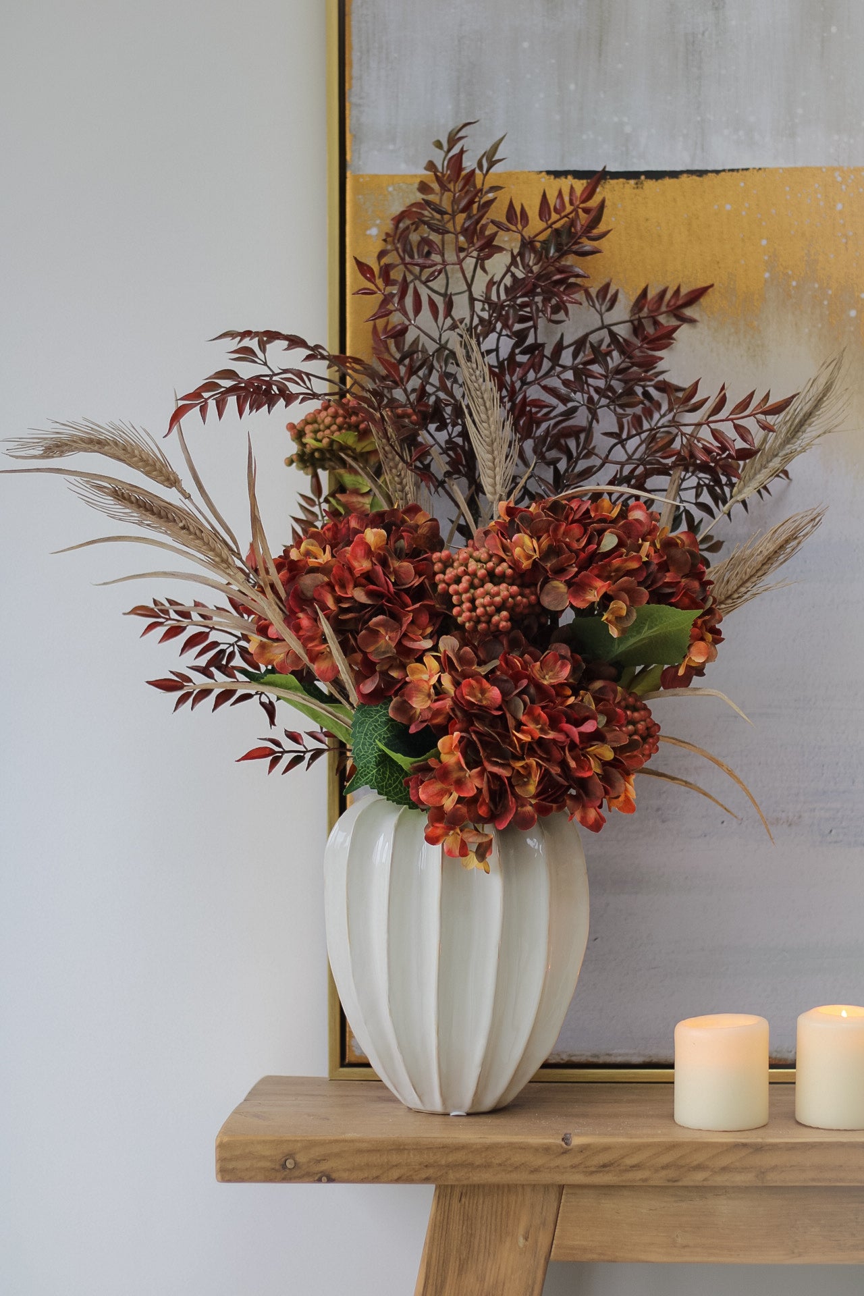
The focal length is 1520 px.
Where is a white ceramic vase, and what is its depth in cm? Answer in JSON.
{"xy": [453, 953], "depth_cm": 120.7}
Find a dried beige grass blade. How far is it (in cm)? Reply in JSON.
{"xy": [270, 573], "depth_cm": 118.5}
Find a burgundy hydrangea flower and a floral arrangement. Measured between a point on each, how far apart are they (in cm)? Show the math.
Burgundy hydrangea flower: at (578, 574), depth ≈ 114.4 cm
Floral arrangement: at (470, 522), depth ≈ 121.2 cm
Gap in the image plane ≈ 9.1 cm
Depth gap = 121.2 - 114.4 = 6.8 cm
Distance = sqrt(gap in the image plane^2 + depth gap^2) = sqrt(9.1^2 + 6.8^2) = 11.4 cm
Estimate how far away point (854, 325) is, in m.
1.471
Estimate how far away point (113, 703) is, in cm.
147.2
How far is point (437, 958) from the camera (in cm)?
120.4
